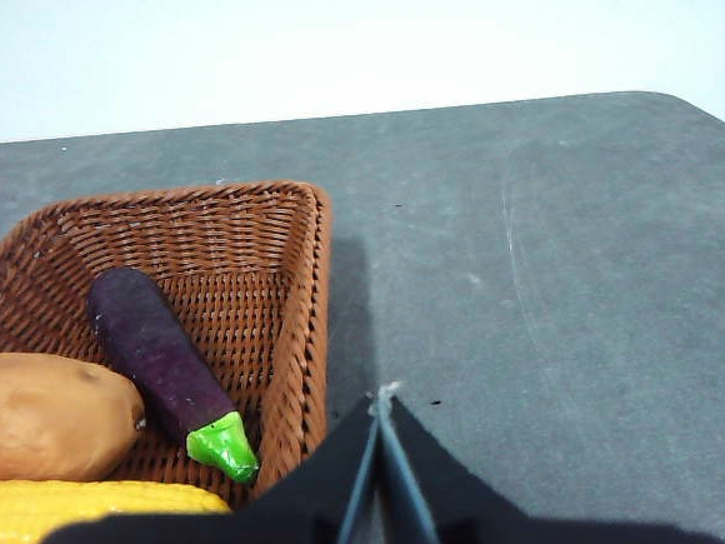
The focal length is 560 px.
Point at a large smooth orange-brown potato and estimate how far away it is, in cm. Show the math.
Pixel: (60, 418)
Edges: (60, 357), (60, 479)
Size in the image = 479 − 357 = 122 px
True size ≈ 5.0 cm
Depth = focal length × true size / size in the image = 560 × 5.0 / 122 = 23.0 cm
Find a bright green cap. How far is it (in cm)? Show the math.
Pixel: (216, 444)
Edges: (208, 424), (237, 482)
Size in the image = √((237 − 208)² + (482 − 424)²) = 65 px
True size ≈ 2.7 cm
Depth = focal length × true size / size in the image = 560 × 2.7 / 65 = 23.3 cm
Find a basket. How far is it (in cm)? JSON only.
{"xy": [235, 253], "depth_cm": 38.6}
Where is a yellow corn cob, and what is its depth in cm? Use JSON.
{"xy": [19, 512], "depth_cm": 18.7}
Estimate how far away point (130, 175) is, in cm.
58.3
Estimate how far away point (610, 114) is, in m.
0.667
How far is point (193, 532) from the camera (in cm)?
5.6
